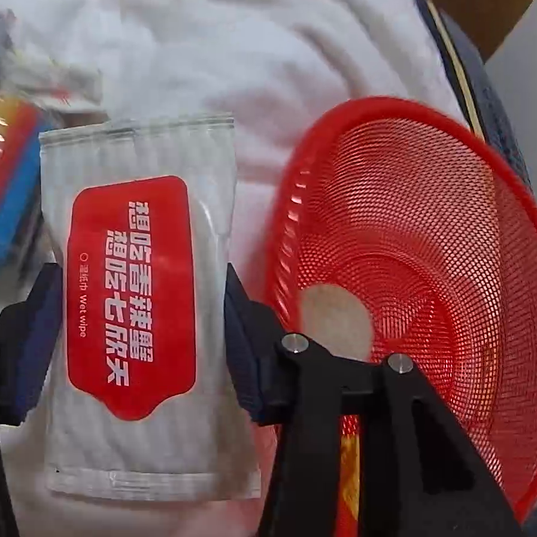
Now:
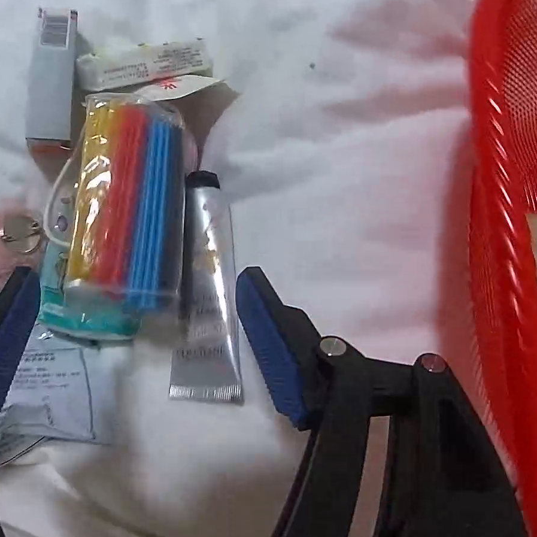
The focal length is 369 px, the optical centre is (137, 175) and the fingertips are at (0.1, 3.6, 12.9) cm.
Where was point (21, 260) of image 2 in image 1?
out of view
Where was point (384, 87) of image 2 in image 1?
[234, 154]
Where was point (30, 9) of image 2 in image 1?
out of view
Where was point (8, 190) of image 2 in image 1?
out of view
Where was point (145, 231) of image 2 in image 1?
[11, 199]
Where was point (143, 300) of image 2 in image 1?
out of view
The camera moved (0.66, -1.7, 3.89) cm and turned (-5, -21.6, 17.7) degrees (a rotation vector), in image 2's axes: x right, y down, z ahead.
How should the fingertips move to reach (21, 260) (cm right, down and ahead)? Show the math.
Match in image 1: out of view, so can't triangulate
Depth by eye ≈ 19.5 cm
Right of the camera ≈ -6.5 cm
Down from the camera ≈ 4.7 cm
Offset = (right, down, depth) - fingertips = (-6.5, 4.7, 19.5) - (0.1, 3.6, 12.9) = (-6.6, 1.1, 6.6) cm
Between the fingers? no
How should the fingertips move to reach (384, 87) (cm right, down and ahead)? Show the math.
Match in image 1: (234, 154)
Lens distortion: too large to triangulate
Depth by eye ≈ 14.9 cm
Right of the camera ≈ 12.2 cm
Down from the camera ≈ -4.4 cm
Offset = (right, down, depth) - fingertips = (12.2, -4.4, 14.9) - (0.1, 3.6, 12.9) = (12.1, -8.0, 2.0) cm
Between the fingers? no
